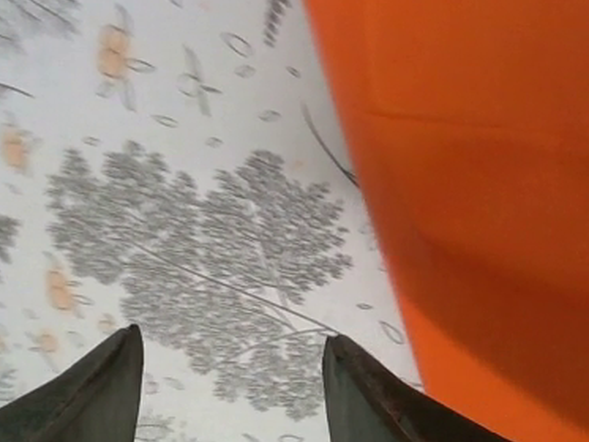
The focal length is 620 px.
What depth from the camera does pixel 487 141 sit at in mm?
167

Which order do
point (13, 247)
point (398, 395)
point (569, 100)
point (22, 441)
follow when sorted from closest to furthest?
point (22, 441) → point (398, 395) → point (569, 100) → point (13, 247)

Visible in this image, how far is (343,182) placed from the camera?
18.5cm

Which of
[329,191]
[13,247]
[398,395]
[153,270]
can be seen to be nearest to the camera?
[398,395]

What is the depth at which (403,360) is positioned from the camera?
0.189m

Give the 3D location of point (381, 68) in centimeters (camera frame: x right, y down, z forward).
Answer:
(2.3, -4.1, 17.3)

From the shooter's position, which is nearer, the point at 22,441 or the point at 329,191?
the point at 22,441

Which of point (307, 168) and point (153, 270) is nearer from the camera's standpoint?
point (307, 168)

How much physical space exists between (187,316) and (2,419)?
13.3cm

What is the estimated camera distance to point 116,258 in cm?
22.6

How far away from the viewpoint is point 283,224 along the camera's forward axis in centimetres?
19.6

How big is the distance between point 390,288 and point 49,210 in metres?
0.135

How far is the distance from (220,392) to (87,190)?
89 mm

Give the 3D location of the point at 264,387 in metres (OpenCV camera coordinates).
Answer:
(-0.010, 0.058, 0.212)

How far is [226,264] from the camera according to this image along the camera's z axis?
0.681ft

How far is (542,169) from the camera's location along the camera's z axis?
16.4cm

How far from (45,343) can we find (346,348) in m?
0.170

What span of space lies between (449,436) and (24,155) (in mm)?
203

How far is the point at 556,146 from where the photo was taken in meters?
0.161

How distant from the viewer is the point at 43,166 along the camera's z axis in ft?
0.757

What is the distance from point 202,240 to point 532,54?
4.42 inches

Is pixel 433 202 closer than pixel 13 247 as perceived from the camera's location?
Yes

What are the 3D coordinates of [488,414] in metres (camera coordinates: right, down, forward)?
(0.056, 0.056, 0.180)
